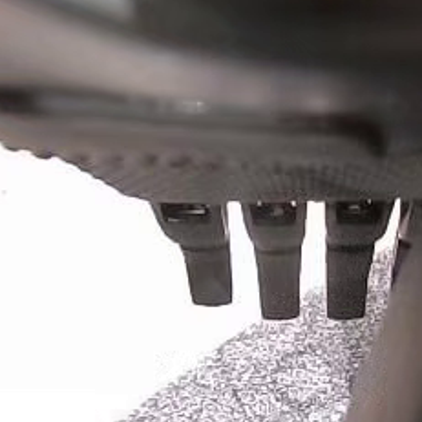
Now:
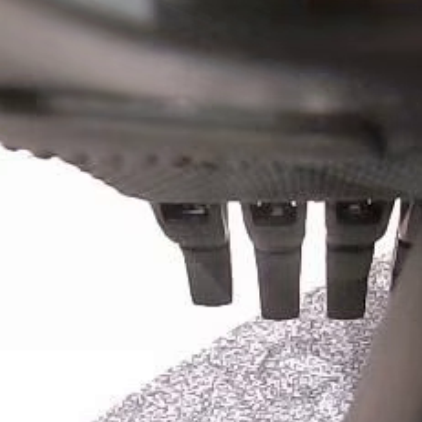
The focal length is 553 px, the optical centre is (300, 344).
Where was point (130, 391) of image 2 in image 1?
[118, 419]
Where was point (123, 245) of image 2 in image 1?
[102, 273]
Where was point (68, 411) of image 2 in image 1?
out of view
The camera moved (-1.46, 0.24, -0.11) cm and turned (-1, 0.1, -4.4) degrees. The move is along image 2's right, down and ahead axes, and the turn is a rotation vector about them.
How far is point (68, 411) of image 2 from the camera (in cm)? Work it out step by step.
Match in image 1: out of view, so can't triangulate
Depth ≈ 51.6 cm
